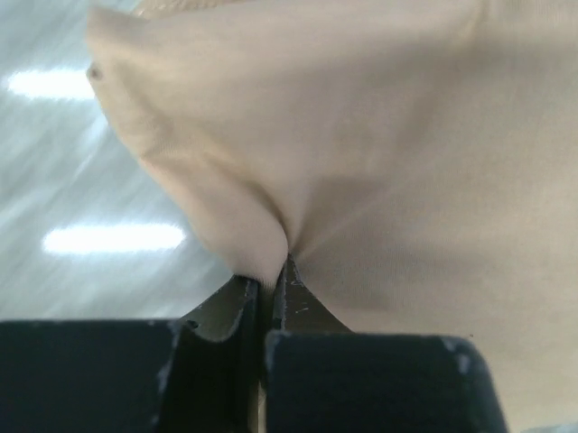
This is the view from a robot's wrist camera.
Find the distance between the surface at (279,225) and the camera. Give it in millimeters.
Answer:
Roughly 144 millimeters.
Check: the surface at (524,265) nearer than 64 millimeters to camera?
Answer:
no
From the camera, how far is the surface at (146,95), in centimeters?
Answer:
12.6 centimeters.
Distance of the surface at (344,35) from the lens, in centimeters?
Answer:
Approximately 11.9 centimeters.
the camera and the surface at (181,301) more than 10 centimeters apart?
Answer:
yes
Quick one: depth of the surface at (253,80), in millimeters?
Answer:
Looks like 124 millimeters.
